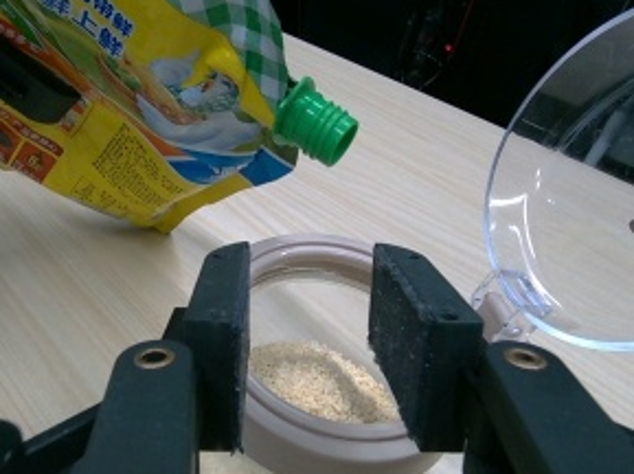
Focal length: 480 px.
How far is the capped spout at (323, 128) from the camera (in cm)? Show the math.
Real size ≈ 2.9 cm
Opposite edges: (282, 103), (350, 144)
Size in pixels = √((350 − 282)² + (144 − 103)²) = 79 px
Distance from the camera = focal length × real size ÷ size in pixels = 480 × 2.9 ÷ 79 = 17.6 cm
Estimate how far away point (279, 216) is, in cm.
33.1
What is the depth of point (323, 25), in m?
1.712
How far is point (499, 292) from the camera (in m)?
0.139
